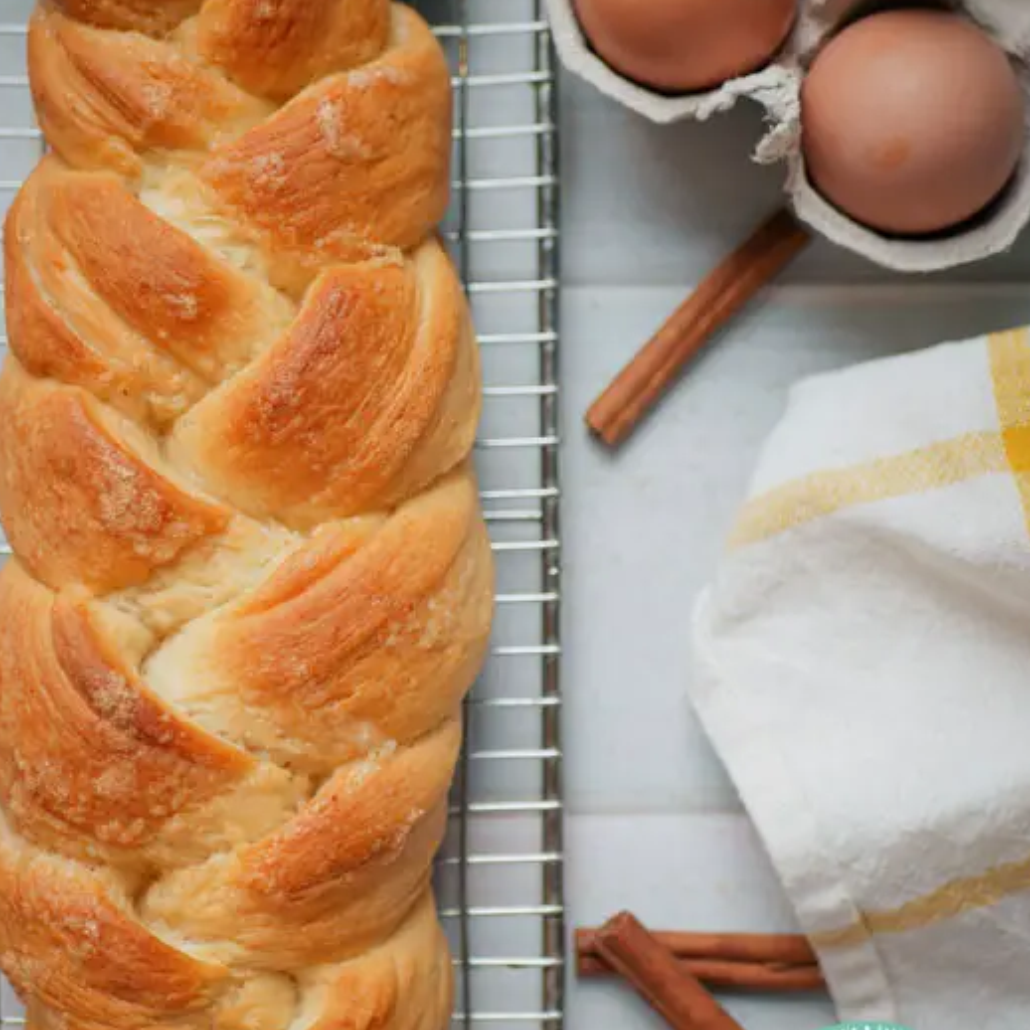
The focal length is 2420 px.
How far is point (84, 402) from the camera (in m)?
0.483
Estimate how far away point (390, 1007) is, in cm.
49.2
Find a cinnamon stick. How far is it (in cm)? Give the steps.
Position in the image: (726, 959)
Edges: (577, 947), (820, 967)
Size in the image = sqrt((820 - 577)^2 + (967 - 947)^2) = 244 px
Actual size ≈ 5.5 cm
Distance = focal length * actual size / size in the image = 2420 * 5.5 / 244 = 54.5 cm
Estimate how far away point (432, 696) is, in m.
0.493
